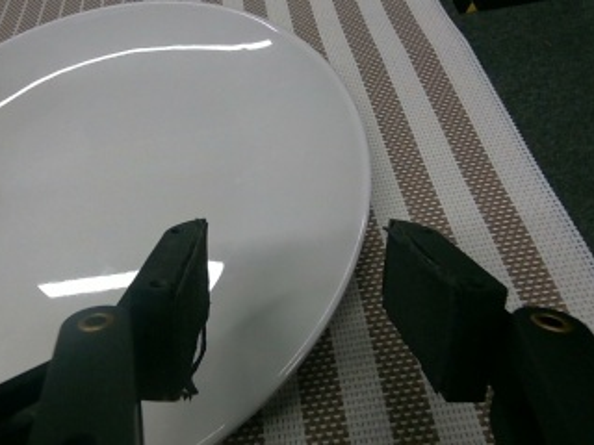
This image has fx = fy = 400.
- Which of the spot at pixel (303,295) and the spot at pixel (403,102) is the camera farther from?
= spot at pixel (403,102)
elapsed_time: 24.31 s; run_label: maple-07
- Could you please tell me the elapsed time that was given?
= The elapsed time given is 24.31 s.
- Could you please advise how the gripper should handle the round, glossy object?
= Please grip it gently by the rim and keep it level while lifting, as it may be slippery or breakable.
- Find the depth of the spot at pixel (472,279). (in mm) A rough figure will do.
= 71
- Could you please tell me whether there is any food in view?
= No, there isn't.
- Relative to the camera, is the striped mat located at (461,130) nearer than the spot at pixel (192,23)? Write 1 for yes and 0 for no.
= 1
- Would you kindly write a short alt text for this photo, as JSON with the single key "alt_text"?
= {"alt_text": "A shiny white plate on a brown and white striped mat, seen between two black gripper fingers."}
